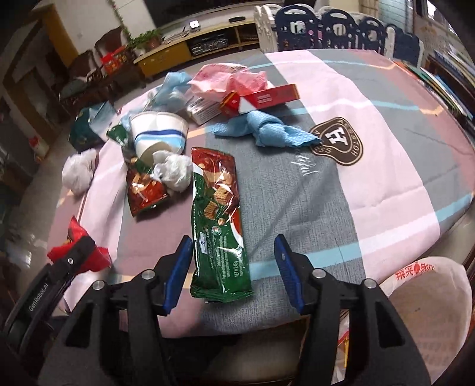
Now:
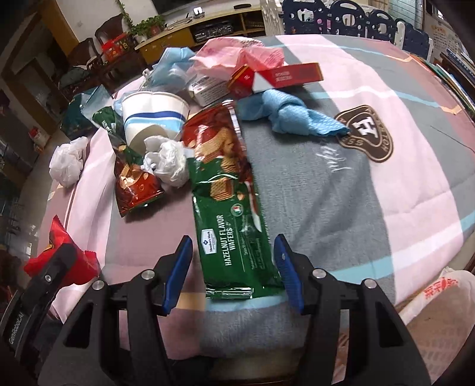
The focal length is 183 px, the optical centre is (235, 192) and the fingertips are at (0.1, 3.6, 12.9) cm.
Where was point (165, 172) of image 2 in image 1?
[171, 179]
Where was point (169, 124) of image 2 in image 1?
[172, 141]
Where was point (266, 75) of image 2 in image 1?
[250, 99]
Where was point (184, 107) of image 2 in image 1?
[184, 125]
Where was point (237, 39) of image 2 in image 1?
[228, 65]
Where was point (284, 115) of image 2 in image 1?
[264, 132]
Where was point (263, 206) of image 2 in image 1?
[246, 205]
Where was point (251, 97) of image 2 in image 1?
[238, 117]
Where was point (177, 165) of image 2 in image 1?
[179, 174]
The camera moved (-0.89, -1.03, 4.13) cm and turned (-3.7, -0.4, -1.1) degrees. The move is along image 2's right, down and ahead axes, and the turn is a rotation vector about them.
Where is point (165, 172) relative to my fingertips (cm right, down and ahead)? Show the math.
Match in image 1: (171, 179)
Lens distortion: small
With the camera's turn undone = (171, 179) rotated by (3.7, 0.4, 1.1) degrees = (172, 166)
Disparity in x = 172 − 165 = 7 px, too small to triangulate
Depth by eye ≈ 14.2 cm
Right of the camera ≈ -5.7 cm
Down from the camera ≈ -1.7 cm
Offset = (right, down, depth) − fingertips = (-5.7, -1.7, 14.2) − (0.1, 3.6, 12.9) = (-5.8, -5.3, 1.3) cm
Between the fingers? no
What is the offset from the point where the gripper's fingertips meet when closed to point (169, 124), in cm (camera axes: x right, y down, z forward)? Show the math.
Match in image 1: (172, 141)
Lens distortion: small
With the camera's turn undone = (172, 141) rotated by (3.7, 0.4, 1.1) degrees = (173, 127)
Disparity in x = 173 − 169 = 4 px, too small to triangulate
Depth by eye ≈ 17.3 cm
Right of the camera ≈ -6.9 cm
Down from the camera ≈ -7.0 cm
Offset = (right, down, depth) − fingertips = (-6.9, -7.0, 17.3) − (0.1, 3.6, 12.9) = (-7.0, -10.6, 4.4) cm
Between the fingers? no
